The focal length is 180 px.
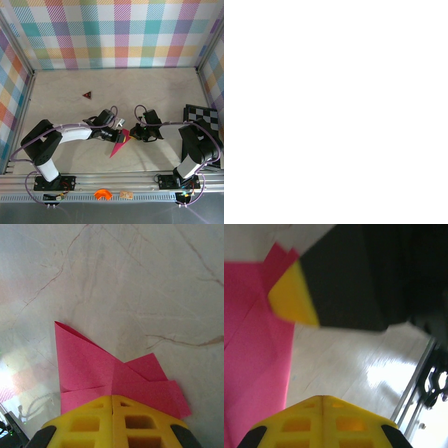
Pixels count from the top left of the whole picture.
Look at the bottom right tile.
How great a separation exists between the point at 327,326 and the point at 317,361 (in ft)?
0.193

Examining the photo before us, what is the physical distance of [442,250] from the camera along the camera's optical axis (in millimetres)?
67

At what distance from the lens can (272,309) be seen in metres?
0.115

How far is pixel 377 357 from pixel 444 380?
0.203 metres

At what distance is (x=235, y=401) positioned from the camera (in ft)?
0.338

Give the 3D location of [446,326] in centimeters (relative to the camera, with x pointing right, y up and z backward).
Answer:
(4.2, 0.3, -7.3)

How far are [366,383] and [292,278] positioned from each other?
142 millimetres

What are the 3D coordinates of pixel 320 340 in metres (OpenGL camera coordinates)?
(-0.012, -0.004, -0.149)

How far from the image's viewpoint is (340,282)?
0.086m

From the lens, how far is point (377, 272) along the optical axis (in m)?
0.084

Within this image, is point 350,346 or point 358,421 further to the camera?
point 350,346

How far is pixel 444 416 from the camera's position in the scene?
0.392 metres

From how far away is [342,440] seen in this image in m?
0.058

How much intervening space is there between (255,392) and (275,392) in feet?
0.044

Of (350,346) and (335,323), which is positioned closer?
(335,323)

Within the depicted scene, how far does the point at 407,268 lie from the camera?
88mm

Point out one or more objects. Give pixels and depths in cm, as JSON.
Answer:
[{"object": "paper", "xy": [244, 340], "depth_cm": 10.6}]

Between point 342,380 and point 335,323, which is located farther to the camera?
point 342,380
